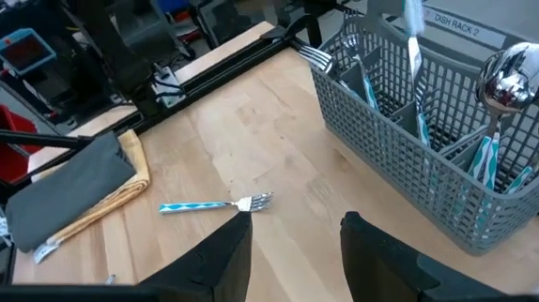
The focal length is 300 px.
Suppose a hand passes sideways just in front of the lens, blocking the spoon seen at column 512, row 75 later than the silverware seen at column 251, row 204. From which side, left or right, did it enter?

left

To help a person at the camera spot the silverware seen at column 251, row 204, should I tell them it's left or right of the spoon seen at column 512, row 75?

left

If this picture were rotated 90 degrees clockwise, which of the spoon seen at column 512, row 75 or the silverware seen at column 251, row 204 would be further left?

the silverware

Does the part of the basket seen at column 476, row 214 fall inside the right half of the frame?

yes

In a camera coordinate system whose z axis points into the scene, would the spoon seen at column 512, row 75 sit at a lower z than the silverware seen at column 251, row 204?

yes

